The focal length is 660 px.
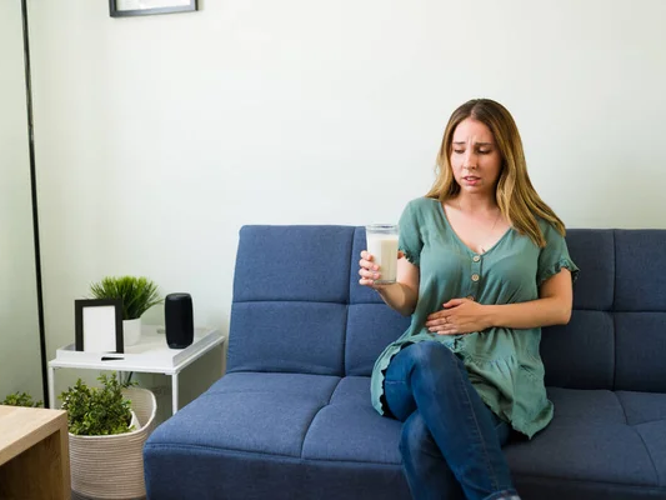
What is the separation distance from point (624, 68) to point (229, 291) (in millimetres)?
1580

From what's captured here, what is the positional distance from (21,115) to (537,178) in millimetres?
1919

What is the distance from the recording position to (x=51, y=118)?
2564 millimetres

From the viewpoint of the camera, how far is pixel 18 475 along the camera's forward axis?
1.79 m

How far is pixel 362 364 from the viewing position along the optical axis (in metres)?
2.05

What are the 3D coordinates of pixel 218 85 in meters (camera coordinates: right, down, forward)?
(-0.42, -0.60, 2.41)

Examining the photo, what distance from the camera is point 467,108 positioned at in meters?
1.81

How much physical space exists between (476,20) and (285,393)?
1366 mm

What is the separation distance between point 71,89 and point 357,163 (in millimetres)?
1154

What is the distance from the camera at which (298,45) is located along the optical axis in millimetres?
2327

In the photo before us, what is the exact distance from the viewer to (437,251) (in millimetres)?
1799

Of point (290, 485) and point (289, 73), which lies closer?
point (290, 485)

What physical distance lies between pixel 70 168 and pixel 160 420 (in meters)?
1.05

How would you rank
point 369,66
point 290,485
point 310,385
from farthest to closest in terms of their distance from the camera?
point 369,66, point 310,385, point 290,485

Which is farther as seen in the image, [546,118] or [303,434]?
[546,118]

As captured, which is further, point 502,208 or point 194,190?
point 194,190

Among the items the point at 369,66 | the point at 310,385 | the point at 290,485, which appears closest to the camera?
the point at 290,485

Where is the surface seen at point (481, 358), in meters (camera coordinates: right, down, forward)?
(0.38, 0.28, 1.69)

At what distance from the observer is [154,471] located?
162cm

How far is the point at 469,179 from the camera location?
70.8 inches

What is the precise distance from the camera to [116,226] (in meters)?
2.57

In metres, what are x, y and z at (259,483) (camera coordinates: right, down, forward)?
(-0.18, 0.56, 1.57)

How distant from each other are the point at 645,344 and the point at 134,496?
1604 millimetres
